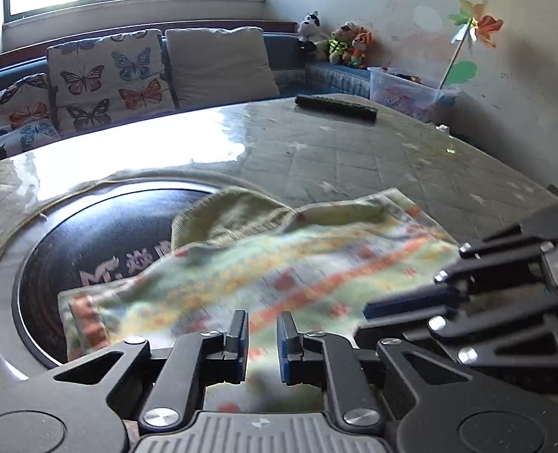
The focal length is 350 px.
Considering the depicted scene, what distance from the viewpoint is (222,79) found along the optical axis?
175.1 centimetres

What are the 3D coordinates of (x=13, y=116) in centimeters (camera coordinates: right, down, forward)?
(-123.9, -53.1, 119.4)

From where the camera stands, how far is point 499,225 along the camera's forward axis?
350 millimetres

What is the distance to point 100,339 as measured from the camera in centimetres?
17.6

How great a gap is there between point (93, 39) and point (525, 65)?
207.7 centimetres

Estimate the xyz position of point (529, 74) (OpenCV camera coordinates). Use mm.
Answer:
(1181, -717, 1169)

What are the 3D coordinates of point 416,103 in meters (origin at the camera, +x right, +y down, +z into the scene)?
(0.671, -0.595, 1.497)

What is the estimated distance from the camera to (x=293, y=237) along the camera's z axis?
0.272 meters

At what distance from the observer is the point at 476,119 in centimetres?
149.7

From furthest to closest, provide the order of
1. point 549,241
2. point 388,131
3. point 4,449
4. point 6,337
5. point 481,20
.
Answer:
1. point 481,20
2. point 388,131
3. point 6,337
4. point 549,241
5. point 4,449

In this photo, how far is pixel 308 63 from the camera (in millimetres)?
2099

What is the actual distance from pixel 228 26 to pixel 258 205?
2403mm

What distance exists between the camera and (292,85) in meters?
2.091

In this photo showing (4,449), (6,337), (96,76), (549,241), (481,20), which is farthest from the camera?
(96,76)

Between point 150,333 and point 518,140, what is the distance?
1.767 meters

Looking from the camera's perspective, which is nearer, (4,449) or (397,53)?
(4,449)

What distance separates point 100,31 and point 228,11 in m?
1.090

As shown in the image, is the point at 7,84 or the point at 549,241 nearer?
the point at 549,241

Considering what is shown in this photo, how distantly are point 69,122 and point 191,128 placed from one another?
127.3 centimetres

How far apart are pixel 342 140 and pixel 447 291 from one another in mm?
387

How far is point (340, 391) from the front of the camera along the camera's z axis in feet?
0.233

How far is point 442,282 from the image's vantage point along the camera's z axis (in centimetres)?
16.8

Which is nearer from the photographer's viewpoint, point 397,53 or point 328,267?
point 328,267
